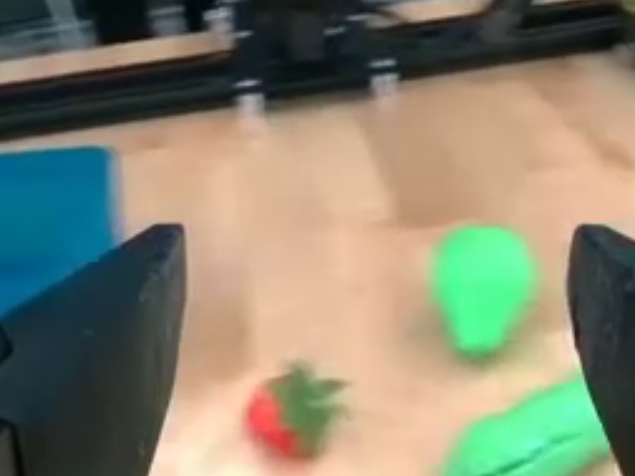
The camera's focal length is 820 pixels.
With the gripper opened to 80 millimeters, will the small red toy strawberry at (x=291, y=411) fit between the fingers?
Yes
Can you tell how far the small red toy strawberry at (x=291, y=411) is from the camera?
Its depth is about 334 millimeters.
